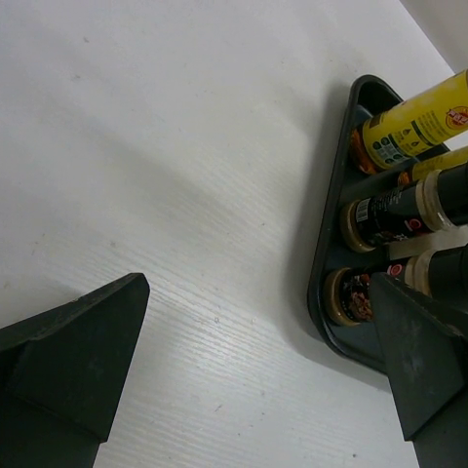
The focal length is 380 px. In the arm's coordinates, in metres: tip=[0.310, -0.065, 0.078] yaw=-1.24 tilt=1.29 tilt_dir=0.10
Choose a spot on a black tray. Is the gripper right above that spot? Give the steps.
Black tray: at (371, 97)
Spot straight below the gripper: (180, 303)
Gap right in the image ≈ 0.155 m
Gap up in the image ≈ 0.194 m
Image right, in the arm's axes = (cos(yaw), sin(yaw)) = (cos(-1.24), sin(-1.24)) = (0.325, -0.946)
Image up, in the arm's axes = (-sin(yaw), cos(yaw)) = (0.946, 0.325)
Move = gap right · image right + gap up · image up = 0.155 · (0.325, -0.946) + 0.194 · (0.946, 0.325) = (0.234, -0.084) m
Target = tip + move = (0.310, -0.065) + (0.234, -0.084) = (0.544, -0.149) m
Distance to move = √(0.234² + (-0.084)²) = 0.249 m
Lined up (within 0.02 m)? 0.249 ≥ 0.02, so no
